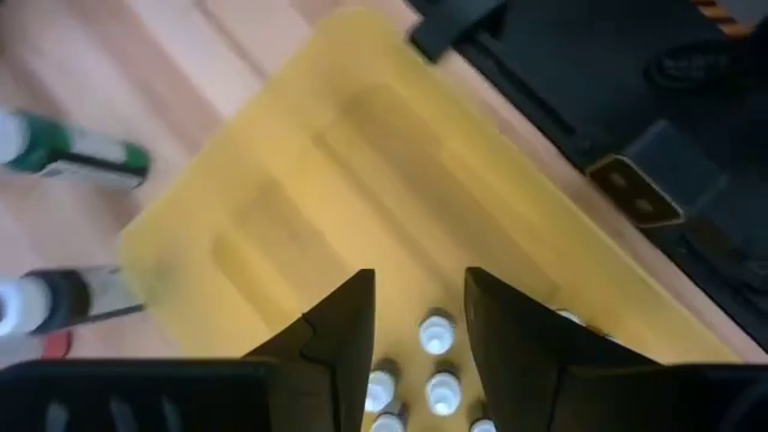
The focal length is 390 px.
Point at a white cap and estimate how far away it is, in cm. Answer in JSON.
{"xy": [444, 388], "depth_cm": 19.5}
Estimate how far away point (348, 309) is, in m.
0.079
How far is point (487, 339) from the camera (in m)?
0.087
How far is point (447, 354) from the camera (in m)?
0.234
